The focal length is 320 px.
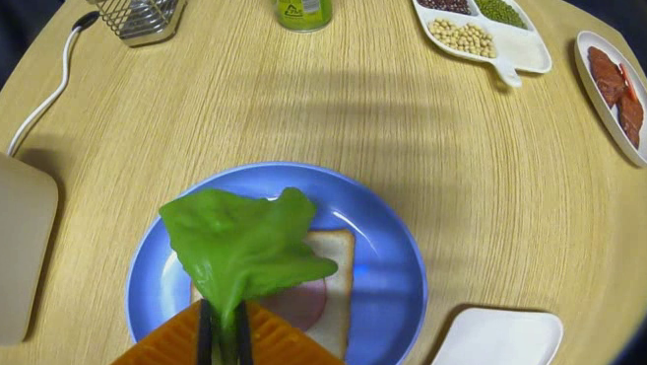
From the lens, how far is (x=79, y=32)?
0.350 metres

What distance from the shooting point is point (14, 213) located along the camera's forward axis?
179 mm

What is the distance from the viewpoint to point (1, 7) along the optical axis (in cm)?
38.4

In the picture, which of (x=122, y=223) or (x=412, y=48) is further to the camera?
(x=412, y=48)

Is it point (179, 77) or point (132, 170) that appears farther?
point (179, 77)

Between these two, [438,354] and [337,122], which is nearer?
[438,354]

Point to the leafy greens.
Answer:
[245, 246]

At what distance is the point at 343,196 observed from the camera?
220 mm

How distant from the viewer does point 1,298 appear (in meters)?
0.159

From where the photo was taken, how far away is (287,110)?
0.276m

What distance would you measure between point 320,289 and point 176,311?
0.109 meters

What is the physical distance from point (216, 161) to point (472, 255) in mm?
228

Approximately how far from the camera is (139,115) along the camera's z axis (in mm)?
283

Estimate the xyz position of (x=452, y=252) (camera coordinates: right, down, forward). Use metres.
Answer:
(0.102, 0.058, 0.228)

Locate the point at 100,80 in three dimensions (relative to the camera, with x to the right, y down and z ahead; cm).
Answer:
(-26.2, -14.7, 30.6)

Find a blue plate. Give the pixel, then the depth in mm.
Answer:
(384, 256), 212 mm

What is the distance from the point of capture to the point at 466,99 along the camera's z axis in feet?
0.882

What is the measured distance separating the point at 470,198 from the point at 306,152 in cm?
14.1

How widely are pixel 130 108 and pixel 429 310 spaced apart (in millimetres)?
353
